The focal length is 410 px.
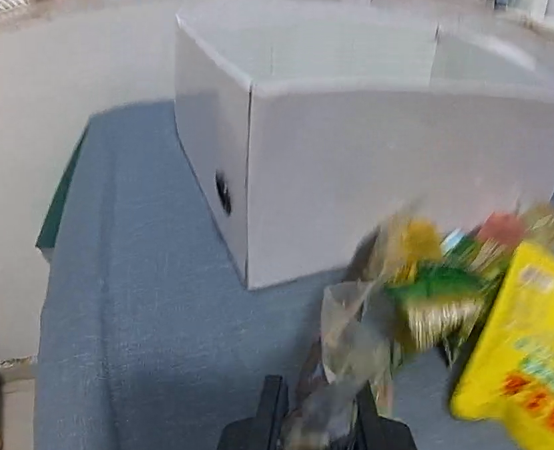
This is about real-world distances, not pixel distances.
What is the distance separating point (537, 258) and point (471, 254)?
44mm

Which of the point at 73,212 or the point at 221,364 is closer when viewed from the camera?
the point at 221,364

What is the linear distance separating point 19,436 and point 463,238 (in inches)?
35.96

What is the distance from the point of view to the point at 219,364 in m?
0.195

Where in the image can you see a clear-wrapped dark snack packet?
(324, 419)

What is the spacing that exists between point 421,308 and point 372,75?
0.978 ft

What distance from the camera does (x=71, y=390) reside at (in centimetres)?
17.6

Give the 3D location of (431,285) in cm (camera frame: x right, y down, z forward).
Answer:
(7.6, 2.9, 19.1)

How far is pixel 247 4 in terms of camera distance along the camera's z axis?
0.484 m

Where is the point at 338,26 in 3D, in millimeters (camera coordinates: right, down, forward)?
(54, -193, 360)

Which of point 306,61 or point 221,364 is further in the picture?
point 306,61

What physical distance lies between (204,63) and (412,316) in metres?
0.178

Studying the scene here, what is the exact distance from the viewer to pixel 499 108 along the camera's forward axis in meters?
0.215

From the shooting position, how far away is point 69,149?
1.742 feet

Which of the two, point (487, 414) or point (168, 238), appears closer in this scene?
point (487, 414)

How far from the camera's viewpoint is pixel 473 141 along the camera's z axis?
226mm

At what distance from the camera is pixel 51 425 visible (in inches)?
6.32

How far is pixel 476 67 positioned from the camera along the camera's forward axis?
36.4 cm
